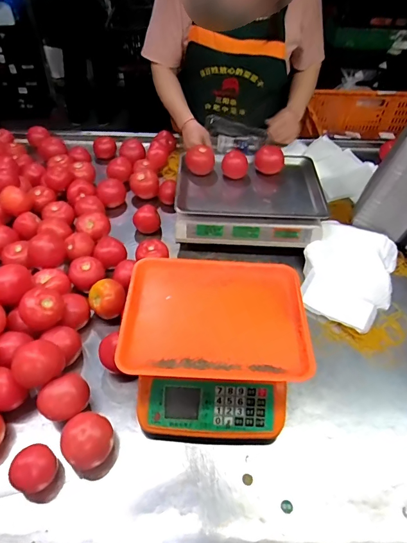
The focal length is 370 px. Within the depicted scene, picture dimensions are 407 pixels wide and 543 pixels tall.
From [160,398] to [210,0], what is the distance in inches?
43.50

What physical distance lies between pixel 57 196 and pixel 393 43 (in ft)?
5.231

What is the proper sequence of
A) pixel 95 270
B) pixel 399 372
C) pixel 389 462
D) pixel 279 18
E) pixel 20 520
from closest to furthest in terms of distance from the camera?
pixel 20 520 < pixel 389 462 < pixel 399 372 < pixel 95 270 < pixel 279 18

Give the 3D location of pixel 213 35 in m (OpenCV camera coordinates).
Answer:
(0.027, -0.640, 1.010)

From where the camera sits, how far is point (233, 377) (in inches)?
21.78

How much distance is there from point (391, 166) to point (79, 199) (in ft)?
2.386

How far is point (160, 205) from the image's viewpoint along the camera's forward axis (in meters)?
1.037

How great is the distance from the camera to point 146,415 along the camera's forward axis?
584 mm

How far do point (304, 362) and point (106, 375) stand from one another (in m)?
0.355

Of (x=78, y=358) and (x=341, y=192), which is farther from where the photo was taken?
(x=341, y=192)

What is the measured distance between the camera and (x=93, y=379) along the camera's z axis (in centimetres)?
67.9

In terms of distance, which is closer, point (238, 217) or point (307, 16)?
point (238, 217)

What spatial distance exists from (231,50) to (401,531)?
3.690ft

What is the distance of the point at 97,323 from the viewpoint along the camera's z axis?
29.88 inches

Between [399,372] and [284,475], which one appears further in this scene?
[399,372]

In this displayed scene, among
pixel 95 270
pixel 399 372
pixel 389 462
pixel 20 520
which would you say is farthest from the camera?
pixel 95 270

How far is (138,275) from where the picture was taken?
0.676 metres

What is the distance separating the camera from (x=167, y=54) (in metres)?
1.096

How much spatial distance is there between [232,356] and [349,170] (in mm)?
824

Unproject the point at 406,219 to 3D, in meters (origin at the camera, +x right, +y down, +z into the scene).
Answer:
(0.454, -0.117, 0.834)

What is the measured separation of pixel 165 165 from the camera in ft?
3.736

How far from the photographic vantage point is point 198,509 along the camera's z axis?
0.546 m

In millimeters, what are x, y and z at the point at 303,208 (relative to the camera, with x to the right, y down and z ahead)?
(240, -150, 890)
